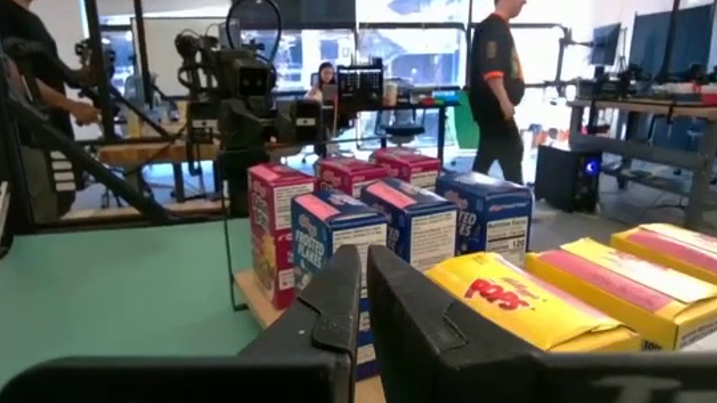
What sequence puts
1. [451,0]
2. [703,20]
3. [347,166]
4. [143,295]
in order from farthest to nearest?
[451,0] > [703,20] > [143,295] > [347,166]

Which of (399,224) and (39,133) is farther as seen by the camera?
(39,133)

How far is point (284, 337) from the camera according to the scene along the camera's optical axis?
63mm

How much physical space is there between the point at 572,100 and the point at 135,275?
3607mm

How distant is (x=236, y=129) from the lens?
539 millimetres

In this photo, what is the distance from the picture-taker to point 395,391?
0.08 metres

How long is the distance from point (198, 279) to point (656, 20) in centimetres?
390.8

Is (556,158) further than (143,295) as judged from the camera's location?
Yes

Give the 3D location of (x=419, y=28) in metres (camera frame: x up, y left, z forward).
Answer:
(1.586, -0.554, 3.983)

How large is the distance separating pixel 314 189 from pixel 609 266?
236 mm

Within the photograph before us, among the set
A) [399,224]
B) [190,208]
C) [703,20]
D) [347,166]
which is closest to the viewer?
[399,224]

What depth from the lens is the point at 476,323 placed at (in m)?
0.07

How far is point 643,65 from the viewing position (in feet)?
10.98

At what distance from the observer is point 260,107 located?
0.58 metres

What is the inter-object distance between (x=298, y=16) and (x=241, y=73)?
3408 mm

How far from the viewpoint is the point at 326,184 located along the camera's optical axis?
1.436ft

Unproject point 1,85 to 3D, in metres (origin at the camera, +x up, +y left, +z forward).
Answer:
(0.173, 0.533, 0.607)

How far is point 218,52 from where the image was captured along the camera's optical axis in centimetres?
58.3

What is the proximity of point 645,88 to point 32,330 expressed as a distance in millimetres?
3575

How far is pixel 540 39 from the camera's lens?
149.98 inches

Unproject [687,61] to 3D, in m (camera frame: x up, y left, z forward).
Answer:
(1.004, -2.352, 3.211)

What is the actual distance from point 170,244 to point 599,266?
61.0 centimetres

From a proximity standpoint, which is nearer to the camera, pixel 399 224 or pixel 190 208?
pixel 399 224
